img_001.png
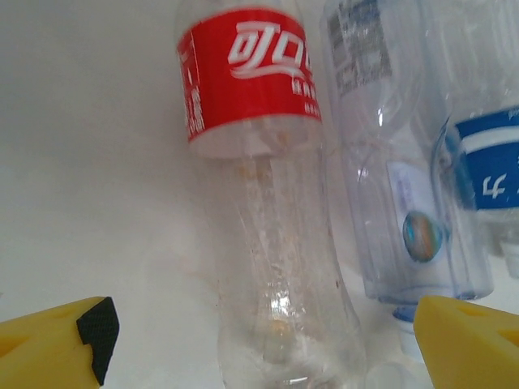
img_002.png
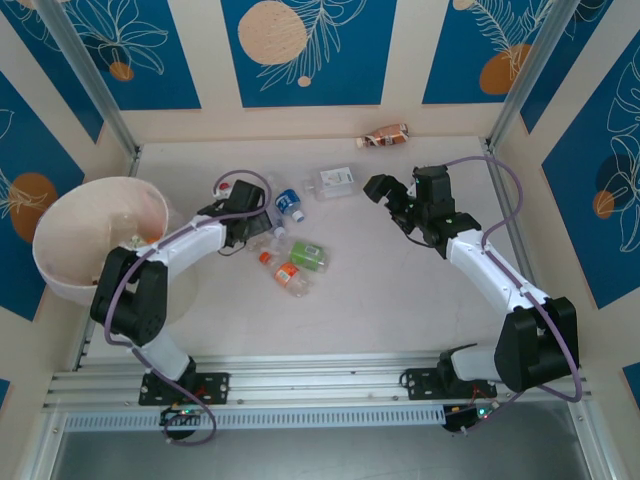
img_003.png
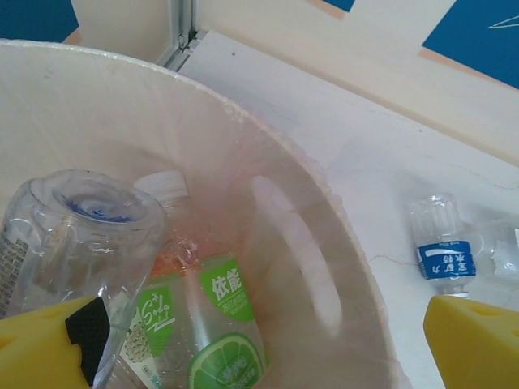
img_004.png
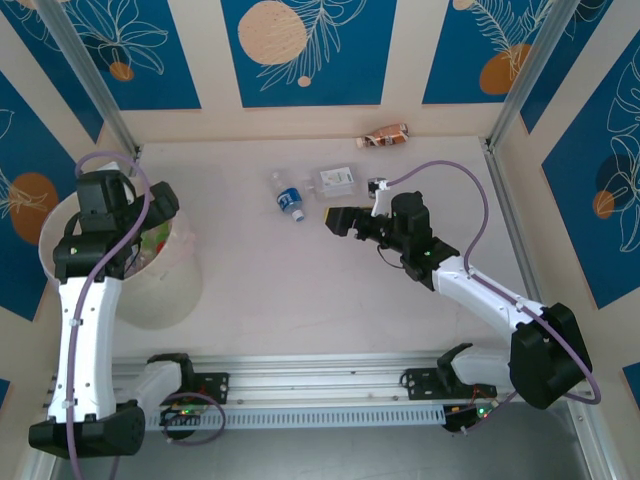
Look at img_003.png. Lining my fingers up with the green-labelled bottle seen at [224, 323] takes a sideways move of 1 inch left.
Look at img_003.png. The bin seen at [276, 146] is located 3 inches from the end effector's fingertips.
